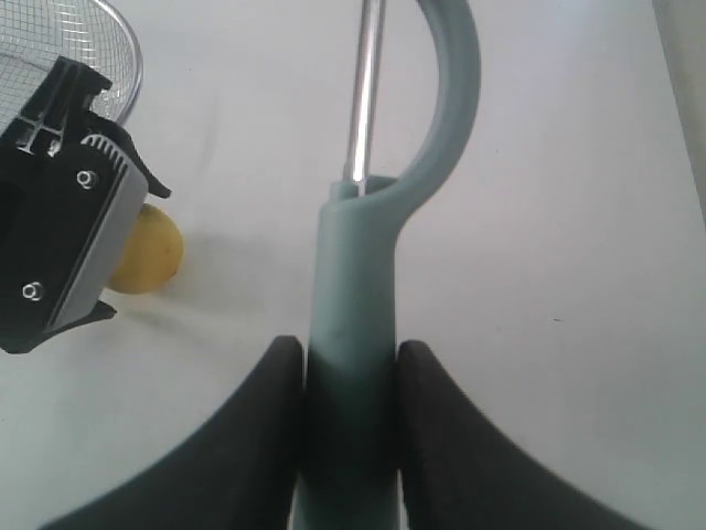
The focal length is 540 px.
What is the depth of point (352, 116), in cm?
44.8
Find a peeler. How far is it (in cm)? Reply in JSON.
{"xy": [350, 258], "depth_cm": 10.9}
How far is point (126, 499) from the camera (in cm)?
6.2
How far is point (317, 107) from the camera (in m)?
0.46
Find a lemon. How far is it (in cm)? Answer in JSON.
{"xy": [149, 252], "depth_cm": 34.2}
